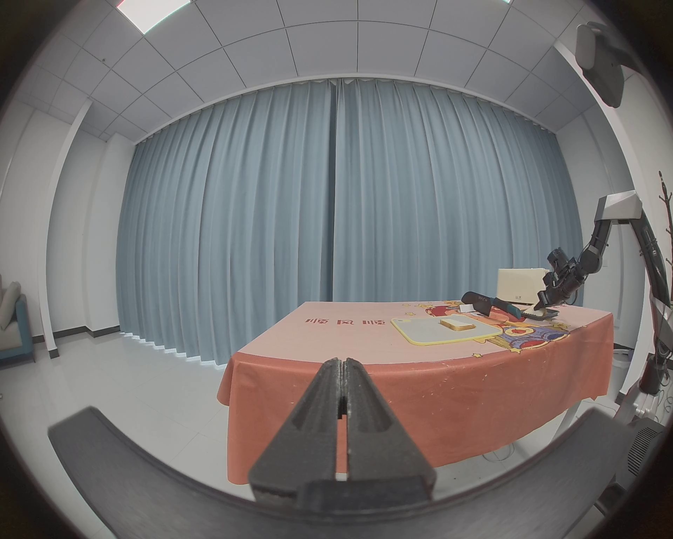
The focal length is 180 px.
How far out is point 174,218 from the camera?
1.467 meters

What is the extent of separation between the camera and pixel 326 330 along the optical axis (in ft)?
1.491

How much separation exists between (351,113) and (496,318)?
1.814m

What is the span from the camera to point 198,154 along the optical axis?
147.6 cm

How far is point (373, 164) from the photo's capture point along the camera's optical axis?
52.03 inches

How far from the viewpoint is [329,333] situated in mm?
433

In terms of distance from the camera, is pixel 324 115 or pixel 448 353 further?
pixel 324 115

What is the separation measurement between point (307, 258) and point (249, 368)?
1113mm

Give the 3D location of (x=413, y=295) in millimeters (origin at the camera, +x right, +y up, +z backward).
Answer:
(583, -197, -1295)

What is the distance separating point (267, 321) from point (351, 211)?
1.093 meters

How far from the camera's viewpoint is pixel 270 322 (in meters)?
1.390

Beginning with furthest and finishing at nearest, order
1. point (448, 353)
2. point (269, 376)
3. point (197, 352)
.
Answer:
point (197, 352)
point (448, 353)
point (269, 376)

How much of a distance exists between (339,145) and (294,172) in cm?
42.7

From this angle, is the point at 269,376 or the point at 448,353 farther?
the point at 448,353

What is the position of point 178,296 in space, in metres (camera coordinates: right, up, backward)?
(-1.561, -0.270, -1.459)

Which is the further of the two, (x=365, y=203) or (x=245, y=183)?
(x=245, y=183)

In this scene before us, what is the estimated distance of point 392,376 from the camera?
0.246 m

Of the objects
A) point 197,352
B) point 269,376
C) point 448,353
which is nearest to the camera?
point 269,376

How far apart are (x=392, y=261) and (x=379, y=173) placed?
27.40 inches

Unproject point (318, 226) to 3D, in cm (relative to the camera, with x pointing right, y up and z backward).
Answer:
(-12.7, 32.0, -132.4)

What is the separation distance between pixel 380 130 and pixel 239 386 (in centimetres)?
183.2

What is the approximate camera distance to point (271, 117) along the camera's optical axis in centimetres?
140.8

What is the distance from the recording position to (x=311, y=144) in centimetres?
135.4
